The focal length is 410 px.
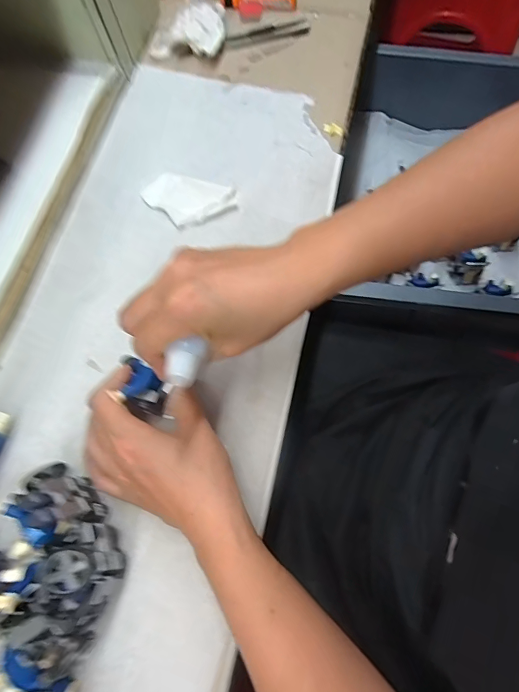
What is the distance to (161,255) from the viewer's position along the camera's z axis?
36.6 centimetres

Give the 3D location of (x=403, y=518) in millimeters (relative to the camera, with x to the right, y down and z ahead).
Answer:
(110, 132, 290)

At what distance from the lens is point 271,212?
0.375m

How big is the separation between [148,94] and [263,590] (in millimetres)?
451

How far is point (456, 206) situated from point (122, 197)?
0.951 ft

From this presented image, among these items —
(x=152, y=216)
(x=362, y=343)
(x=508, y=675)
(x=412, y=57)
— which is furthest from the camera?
(x=412, y=57)

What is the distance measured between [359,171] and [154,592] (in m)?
0.629

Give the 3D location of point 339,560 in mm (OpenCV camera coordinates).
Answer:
(68, 181, 321)

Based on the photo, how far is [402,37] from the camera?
44.13 inches

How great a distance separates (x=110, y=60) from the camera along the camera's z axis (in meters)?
0.434

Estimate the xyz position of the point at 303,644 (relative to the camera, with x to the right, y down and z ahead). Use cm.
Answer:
(2.4, 16.1, 20.2)

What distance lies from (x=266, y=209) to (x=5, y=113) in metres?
0.249

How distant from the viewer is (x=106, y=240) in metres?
0.380

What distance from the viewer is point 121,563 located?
0.265 meters

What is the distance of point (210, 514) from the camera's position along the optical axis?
0.748ft

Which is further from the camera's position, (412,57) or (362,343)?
(412,57)

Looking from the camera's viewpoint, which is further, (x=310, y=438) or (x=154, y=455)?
(x=310, y=438)

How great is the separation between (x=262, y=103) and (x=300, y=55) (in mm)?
71

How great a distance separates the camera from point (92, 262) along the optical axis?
1.215 feet

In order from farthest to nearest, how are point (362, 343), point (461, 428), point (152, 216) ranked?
point (362, 343) → point (152, 216) → point (461, 428)

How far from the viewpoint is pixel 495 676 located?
0.151m

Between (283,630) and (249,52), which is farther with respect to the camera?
(249,52)

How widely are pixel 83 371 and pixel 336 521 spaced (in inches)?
9.62
